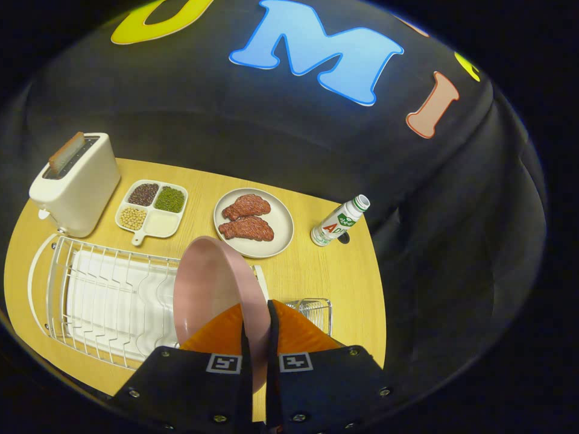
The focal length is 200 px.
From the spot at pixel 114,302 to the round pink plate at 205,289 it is 234 millimetres.
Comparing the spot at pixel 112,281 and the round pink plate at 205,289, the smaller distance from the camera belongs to the round pink plate at 205,289.
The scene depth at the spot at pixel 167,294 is 289 millimetres.
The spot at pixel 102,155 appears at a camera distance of 257 millimetres.
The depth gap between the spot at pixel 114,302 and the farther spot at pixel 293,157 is 317 millimetres.
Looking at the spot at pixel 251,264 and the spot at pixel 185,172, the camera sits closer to the spot at pixel 251,264.
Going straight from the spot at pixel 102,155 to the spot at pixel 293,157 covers 492 millimetres.
